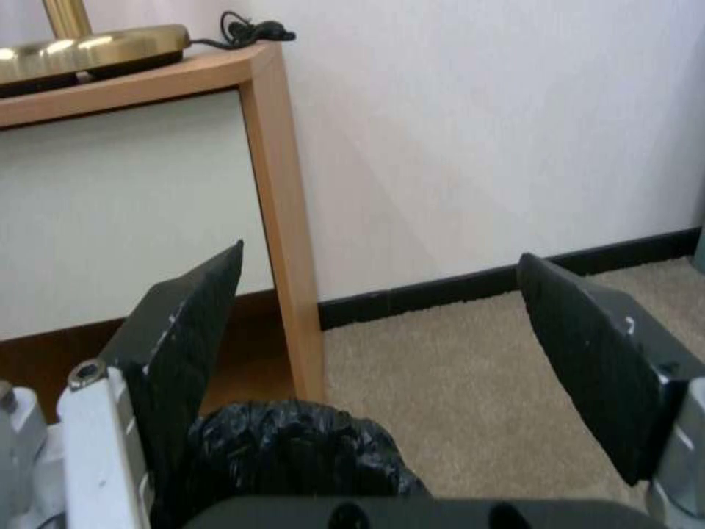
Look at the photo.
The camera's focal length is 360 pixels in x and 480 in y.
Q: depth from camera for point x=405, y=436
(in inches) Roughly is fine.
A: About 23 in
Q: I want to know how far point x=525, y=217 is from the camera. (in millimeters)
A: About 760 mm
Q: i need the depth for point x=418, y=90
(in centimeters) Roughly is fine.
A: About 64 cm
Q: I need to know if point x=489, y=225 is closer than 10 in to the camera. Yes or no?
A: No
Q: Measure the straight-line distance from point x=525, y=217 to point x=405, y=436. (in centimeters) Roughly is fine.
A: About 44 cm
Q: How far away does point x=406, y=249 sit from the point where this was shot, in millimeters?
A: About 760 mm
